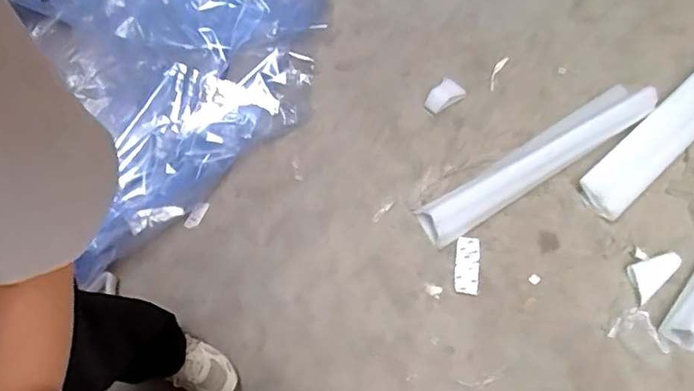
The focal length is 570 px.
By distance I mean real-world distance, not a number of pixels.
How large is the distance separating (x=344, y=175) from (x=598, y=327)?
2.047 ft

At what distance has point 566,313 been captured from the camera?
49.29 inches

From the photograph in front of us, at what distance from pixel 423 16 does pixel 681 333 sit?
93.7 cm

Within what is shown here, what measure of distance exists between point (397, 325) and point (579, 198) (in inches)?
20.01

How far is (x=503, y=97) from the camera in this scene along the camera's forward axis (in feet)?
4.820

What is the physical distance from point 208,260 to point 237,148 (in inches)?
11.10

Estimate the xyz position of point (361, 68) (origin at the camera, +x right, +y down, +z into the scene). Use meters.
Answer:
(0.036, -0.330, 1.494)

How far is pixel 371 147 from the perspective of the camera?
137.6cm

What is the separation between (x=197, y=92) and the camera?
4.354 ft

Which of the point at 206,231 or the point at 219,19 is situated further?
the point at 219,19

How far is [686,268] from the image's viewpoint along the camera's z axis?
50.49 inches

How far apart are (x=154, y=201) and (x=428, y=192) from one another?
63.3 centimetres

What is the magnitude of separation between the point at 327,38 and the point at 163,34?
431 millimetres

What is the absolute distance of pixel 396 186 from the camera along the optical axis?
1352 millimetres

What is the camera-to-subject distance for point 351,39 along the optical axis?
1536mm

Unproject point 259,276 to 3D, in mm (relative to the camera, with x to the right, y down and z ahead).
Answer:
(-189, 174, 1230)

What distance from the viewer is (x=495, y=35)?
149.1cm

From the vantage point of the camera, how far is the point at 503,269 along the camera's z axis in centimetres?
130.0

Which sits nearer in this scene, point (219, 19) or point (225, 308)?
point (225, 308)

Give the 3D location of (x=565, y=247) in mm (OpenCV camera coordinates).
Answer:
(485, 114, 1321)

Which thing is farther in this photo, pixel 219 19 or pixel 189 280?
pixel 219 19
